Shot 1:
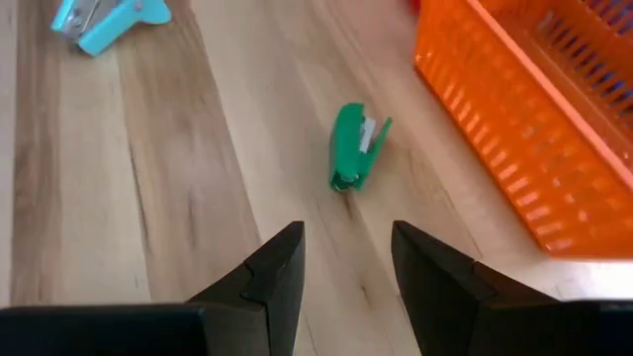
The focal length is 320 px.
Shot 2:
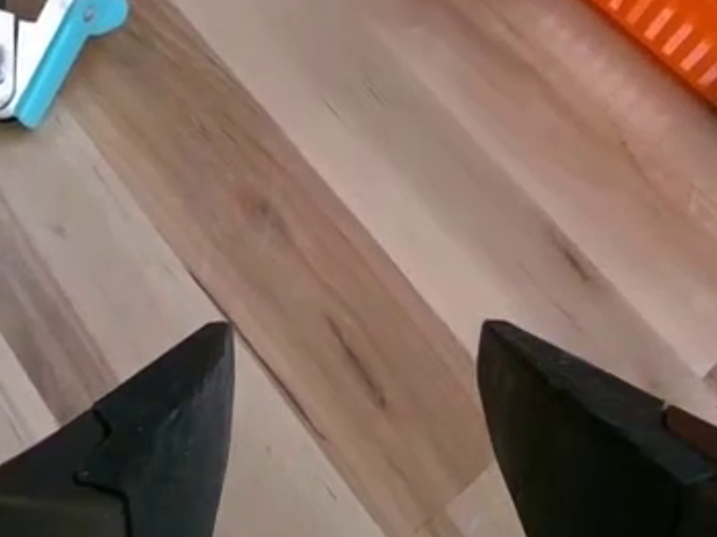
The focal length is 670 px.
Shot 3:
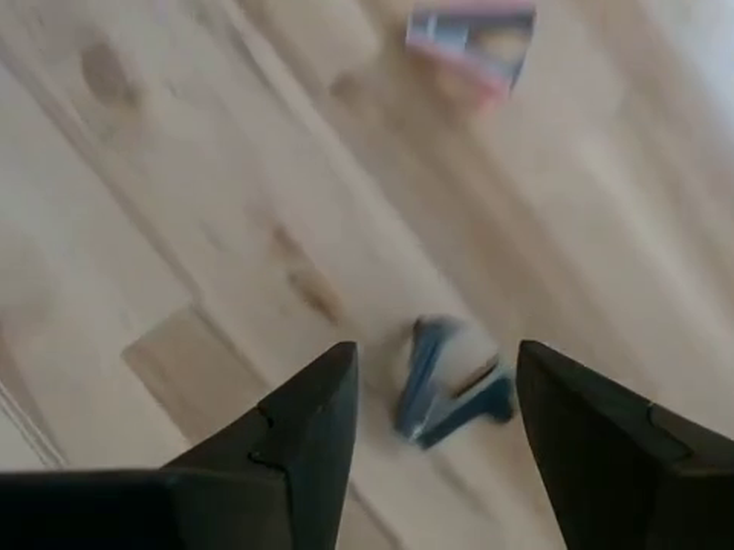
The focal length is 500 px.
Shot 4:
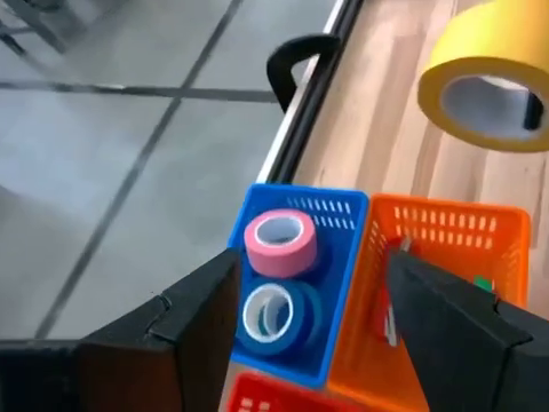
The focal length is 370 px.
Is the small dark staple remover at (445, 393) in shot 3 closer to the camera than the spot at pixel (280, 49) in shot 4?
Yes
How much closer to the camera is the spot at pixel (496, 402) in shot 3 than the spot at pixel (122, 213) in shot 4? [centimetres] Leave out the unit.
155.2
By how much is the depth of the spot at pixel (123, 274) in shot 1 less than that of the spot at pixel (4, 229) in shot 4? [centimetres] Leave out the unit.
194.1
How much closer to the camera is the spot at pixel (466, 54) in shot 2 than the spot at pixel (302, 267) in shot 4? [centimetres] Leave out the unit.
10.1
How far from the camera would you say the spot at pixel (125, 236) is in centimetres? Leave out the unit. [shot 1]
12.5
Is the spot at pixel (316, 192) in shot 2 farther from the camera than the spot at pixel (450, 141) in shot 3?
No
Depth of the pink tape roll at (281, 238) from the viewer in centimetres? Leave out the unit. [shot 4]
32.9
